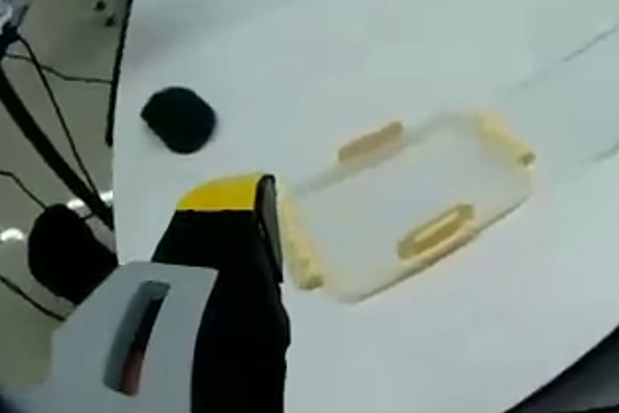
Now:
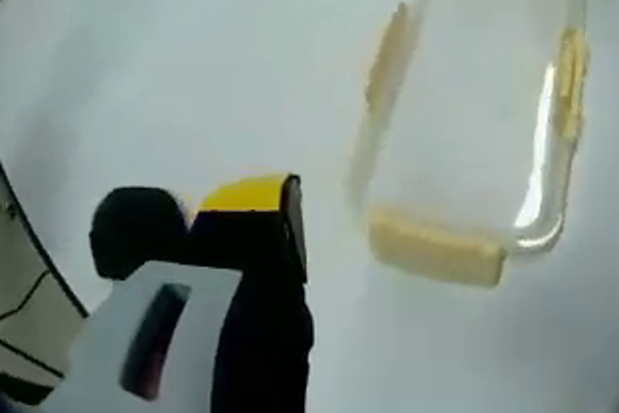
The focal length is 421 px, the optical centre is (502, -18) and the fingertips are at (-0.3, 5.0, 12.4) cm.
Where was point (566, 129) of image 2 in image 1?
[407, 260]
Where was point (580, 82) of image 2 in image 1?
[452, 242]
